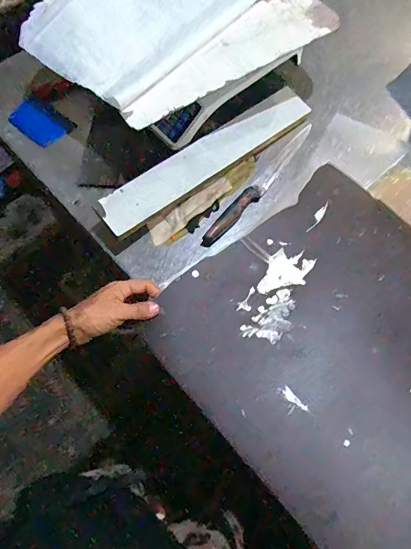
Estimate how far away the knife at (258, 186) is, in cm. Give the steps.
Opposite edges: (311, 129), (201, 246)
True size across the view ≈ 28.8 cm
Apparent size = √((311 − 201)² + (246 − 129)²) = 161 px
Focal length ≈ 390 px
Distance from the camera = focal length × true size / apparent size = 390 × 28.8 / 161 = 69.8 cm
